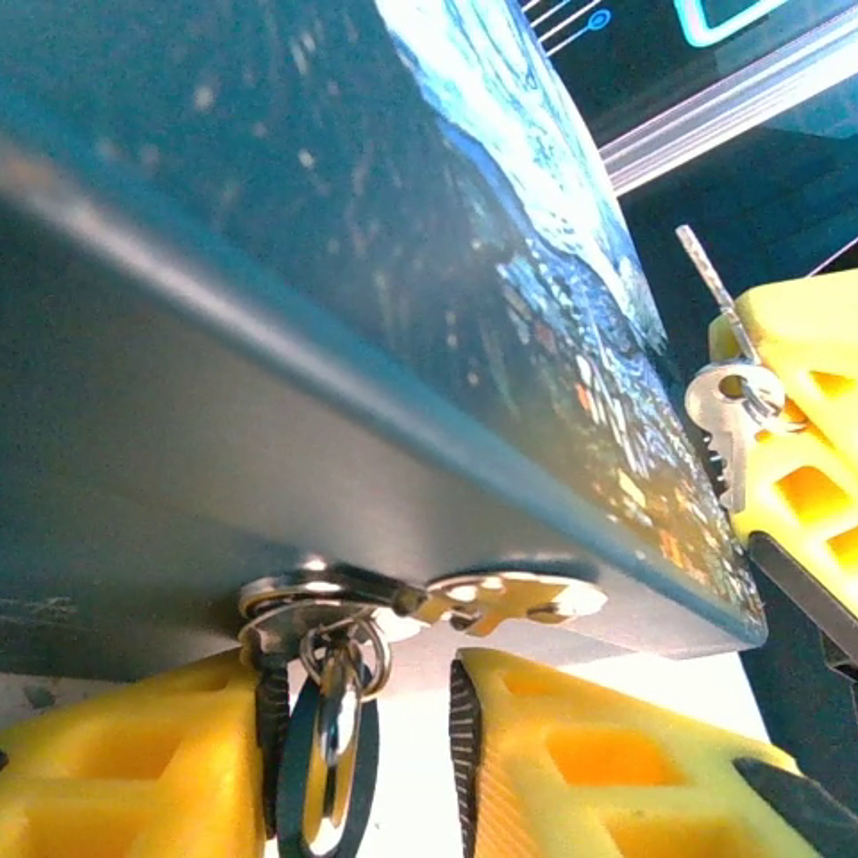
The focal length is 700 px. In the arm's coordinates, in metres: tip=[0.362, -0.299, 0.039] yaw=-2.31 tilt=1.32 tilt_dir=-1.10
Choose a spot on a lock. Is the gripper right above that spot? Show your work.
Lock: pixel (313, 585)
Spot straight below the gripper: (365, 683)
Error right in the image: about -0.031 m
Error up in the image: about -0.003 m
Image right, in the arm's axes = (cos(yaw), sin(yaw)) = (cos(-2.31), sin(-2.31)) = (-0.674, -0.739)
Image up, in the arm's axes = (-sin(yaw), cos(yaw)) = (0.739, -0.674)
Move = error right * image right + error up * image up = -0.031 * (-0.674, -0.739) + (-0.003) * (0.739, -0.674) = (0.019, 0.025) m
New position = tip + move = (0.362, -0.299) + (0.019, 0.025) = (0.381, -0.274) m
Distance to move = sqrt(0.019^2 + 0.025^2) = 0.031 m
Lined up (within 0.02 m)? 0.031 >= 0.02, so no
